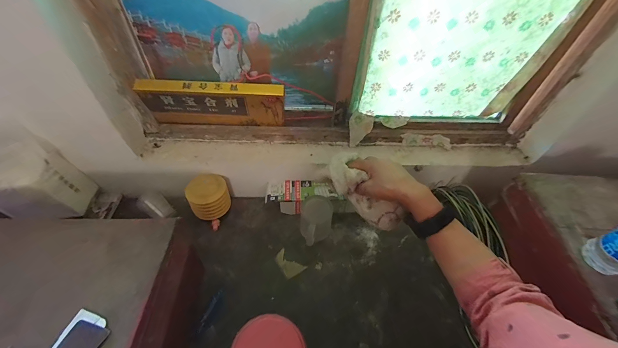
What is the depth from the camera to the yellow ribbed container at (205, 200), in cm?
67.8
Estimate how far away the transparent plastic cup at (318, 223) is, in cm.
65.1
